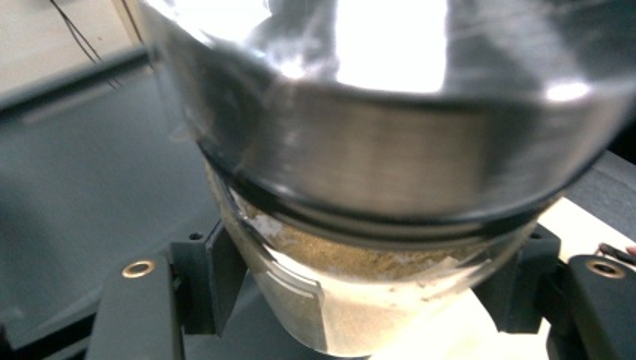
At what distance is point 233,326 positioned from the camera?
0.403 m

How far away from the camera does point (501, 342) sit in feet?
1.351

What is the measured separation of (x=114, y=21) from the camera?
1.520m

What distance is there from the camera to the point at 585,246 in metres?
0.499

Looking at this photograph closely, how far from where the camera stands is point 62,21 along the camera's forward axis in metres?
1.337

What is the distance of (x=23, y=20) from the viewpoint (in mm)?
1231
